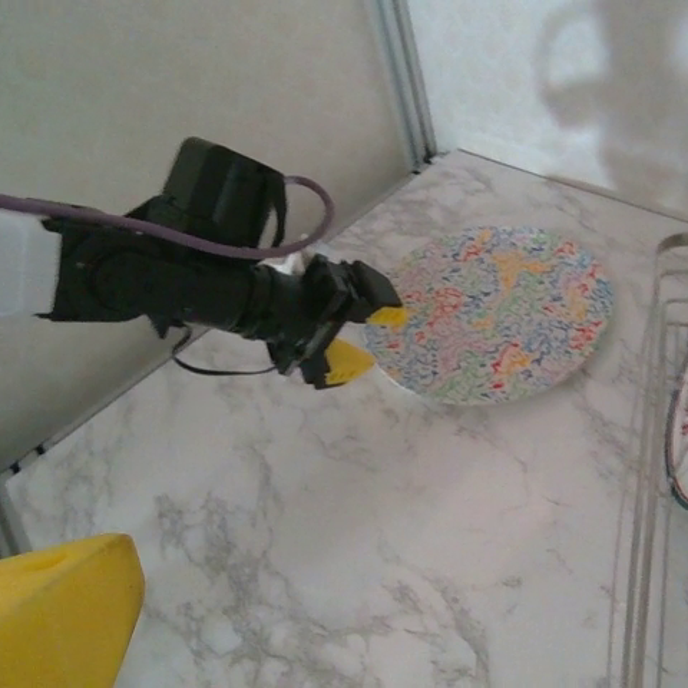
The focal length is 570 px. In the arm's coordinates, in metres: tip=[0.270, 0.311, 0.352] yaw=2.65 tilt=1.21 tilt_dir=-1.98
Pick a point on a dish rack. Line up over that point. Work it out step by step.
Dish rack: pixel (660, 648)
Where the gripper would land: below the image
Offset right in the image ≈ 0.090 m
Offset up in the image ≈ 0.076 m
Image right, in the arm's axes = (cos(yaw), sin(yaw)) = (cos(2.65), sin(2.65)) = (-0.882, 0.472)
Image up, in the arm's axes = (-sin(yaw), cos(yaw)) = (-0.472, -0.882)
Move = offset right * image right + offset up * image up = 0.090 * (-0.882, 0.472) + 0.076 * (-0.472, -0.882) = (-0.115, -0.025) m
Goal = tip + move = (0.270, 0.311) + (-0.115, -0.025) = (0.155, 0.286) m
Length of the move = sqrt((-0.115)^2 + (-0.025)^2) = 0.118 m
Lined up before moving (within 0.02 m)? 0.118 >= 0.02, so no
